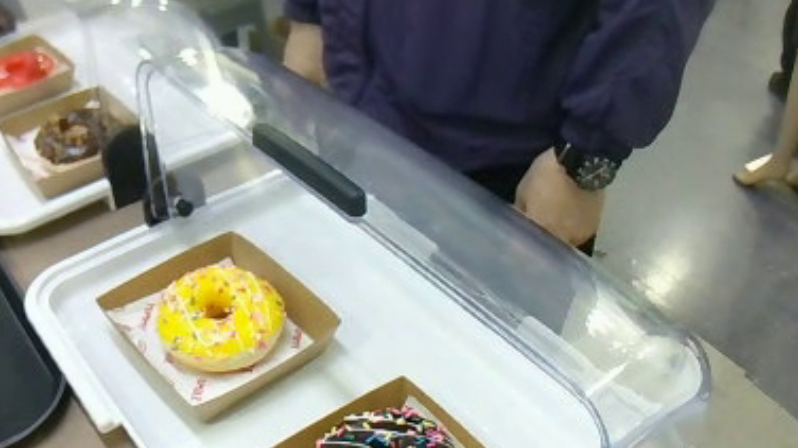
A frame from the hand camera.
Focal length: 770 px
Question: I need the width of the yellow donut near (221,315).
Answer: It's about 9.1 centimetres across.

